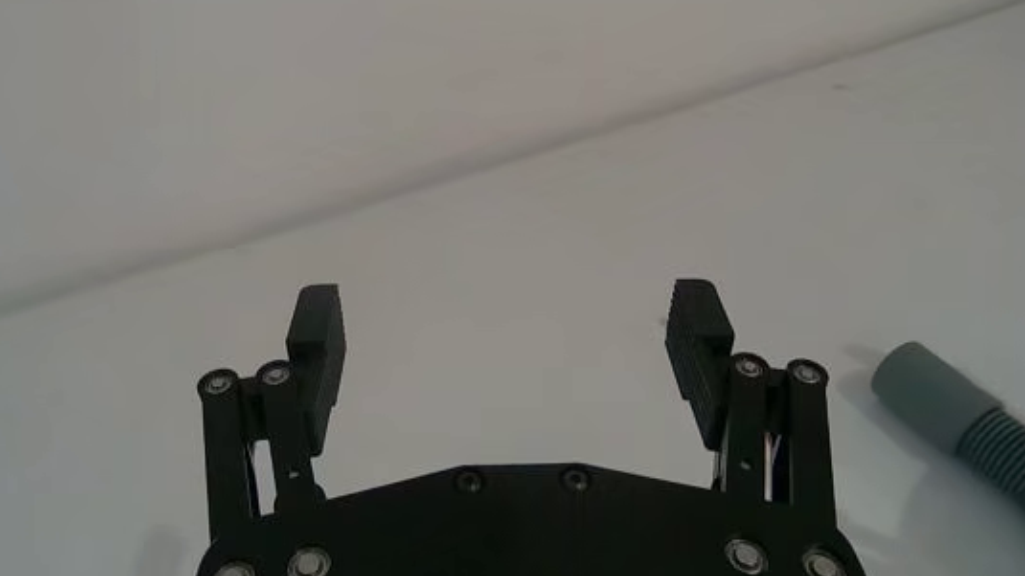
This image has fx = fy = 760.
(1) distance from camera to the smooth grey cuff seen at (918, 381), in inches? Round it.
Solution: About 11 inches from the camera.
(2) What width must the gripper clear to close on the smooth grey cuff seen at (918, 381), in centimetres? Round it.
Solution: Around 3 centimetres, I'd say.
